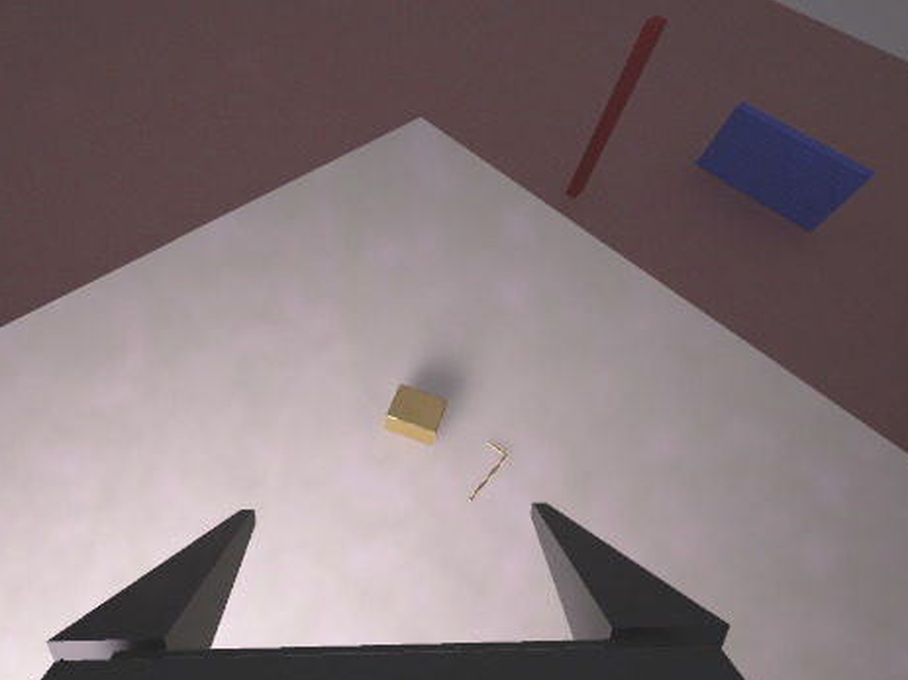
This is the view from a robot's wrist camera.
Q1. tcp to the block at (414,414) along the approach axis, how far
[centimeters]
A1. 29.3 cm

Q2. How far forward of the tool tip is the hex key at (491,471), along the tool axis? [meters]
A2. 0.282 m

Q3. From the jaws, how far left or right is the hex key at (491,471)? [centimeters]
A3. 10.4 cm to the right

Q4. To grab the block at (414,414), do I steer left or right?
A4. right

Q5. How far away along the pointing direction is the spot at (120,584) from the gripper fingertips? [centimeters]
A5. 17.4 cm

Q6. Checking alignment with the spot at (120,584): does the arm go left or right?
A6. left

